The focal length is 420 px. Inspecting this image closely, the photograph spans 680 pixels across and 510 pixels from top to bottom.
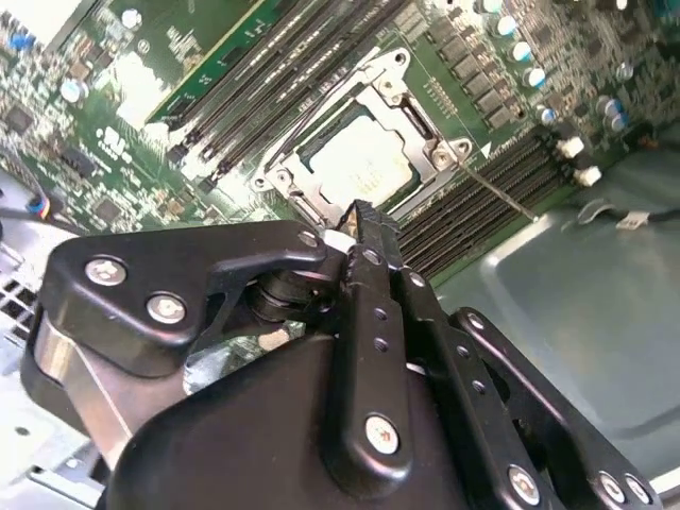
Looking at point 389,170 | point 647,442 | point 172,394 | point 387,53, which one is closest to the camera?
point 172,394

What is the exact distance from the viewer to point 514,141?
22.1 centimetres

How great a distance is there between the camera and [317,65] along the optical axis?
19.9 centimetres

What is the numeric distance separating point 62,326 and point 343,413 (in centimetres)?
4.6

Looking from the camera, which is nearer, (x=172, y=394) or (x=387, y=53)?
(x=172, y=394)

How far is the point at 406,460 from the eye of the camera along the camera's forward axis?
61mm

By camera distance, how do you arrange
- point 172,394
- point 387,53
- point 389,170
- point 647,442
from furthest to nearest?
point 389,170 > point 387,53 > point 647,442 > point 172,394

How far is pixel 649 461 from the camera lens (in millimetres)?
133

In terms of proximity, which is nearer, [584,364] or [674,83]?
[584,364]

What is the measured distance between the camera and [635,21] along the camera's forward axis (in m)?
0.196

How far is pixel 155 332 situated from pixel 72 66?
19.2cm

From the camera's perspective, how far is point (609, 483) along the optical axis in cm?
7.8

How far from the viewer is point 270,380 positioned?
7.1 cm

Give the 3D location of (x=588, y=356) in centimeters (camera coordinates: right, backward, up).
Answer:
(10.1, -16.9, -4.2)

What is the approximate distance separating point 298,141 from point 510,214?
0.411ft

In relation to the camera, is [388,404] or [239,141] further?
[239,141]

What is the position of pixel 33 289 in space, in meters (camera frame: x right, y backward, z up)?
(-0.191, -0.261, -0.023)

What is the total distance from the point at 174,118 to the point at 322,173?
75 mm

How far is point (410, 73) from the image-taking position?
20.3 centimetres

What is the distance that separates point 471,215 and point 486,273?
35 millimetres

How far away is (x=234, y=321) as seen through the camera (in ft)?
0.335

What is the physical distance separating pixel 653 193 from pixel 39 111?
301 millimetres

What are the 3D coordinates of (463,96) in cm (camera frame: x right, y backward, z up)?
(6.3, -20.9, 7.8)
